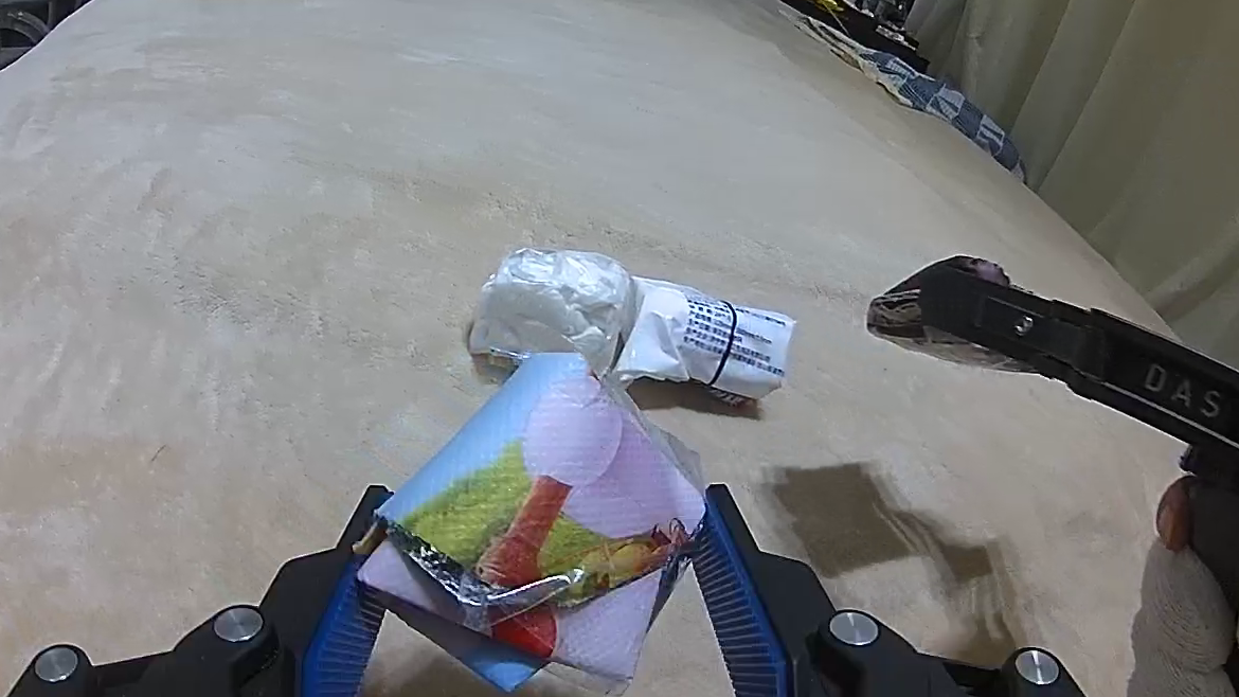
Is the white printed packet too wide for gripper fingers that max out at 80 millimetres? (Y/N) N.
Which horizontal direction should the dark red wrapper be moved so that it is in the centre of the image, not off to one side? left
Keeping the crumpled white tissue where it is, which way must the dark red wrapper be moved to reach it, right or left? left
Where the white printed packet at (714, 346) currently is, that's where the crumpled white tissue at (555, 309) should go; what's the move in the camera's left/right, up/down and forward/back directions? [mm] A rough figure will do. Positive means left and up and forward. -63, -14, 22
